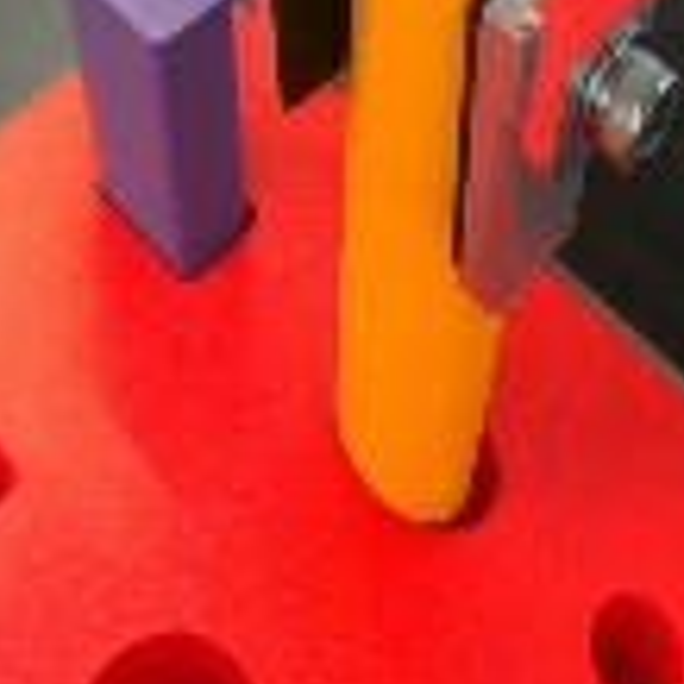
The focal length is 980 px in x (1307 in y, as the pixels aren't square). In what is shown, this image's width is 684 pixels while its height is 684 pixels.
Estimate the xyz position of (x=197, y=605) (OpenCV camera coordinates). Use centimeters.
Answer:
(-2.7, 3.8, 18.7)

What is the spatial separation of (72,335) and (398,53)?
0.358ft

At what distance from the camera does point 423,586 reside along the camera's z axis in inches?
7.49

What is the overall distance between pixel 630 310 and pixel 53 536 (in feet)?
0.562

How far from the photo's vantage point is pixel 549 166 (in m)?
0.114

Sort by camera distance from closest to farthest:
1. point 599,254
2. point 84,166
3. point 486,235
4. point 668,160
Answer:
point 486,235, point 84,166, point 668,160, point 599,254

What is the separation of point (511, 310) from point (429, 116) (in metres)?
0.090

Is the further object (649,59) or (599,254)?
(599,254)

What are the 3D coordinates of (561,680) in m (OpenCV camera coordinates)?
(0.041, 0.047, 0.182)

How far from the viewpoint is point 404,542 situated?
194 millimetres

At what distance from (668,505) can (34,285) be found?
5.60 inches

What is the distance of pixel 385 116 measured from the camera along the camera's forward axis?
14.2cm

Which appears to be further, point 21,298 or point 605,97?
point 21,298

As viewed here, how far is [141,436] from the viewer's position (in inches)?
8.04

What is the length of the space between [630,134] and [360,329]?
0.074 metres

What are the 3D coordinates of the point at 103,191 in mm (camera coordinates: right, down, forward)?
(-57, -27, 234)

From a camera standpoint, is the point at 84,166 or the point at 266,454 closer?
the point at 266,454

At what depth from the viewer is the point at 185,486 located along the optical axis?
199 mm

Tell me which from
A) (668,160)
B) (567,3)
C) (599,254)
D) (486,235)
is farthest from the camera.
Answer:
(599,254)

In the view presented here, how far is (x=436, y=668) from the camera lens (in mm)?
182

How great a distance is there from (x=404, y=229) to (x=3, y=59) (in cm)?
22.4

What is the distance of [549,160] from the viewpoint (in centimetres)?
11.3

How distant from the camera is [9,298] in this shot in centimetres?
22.0
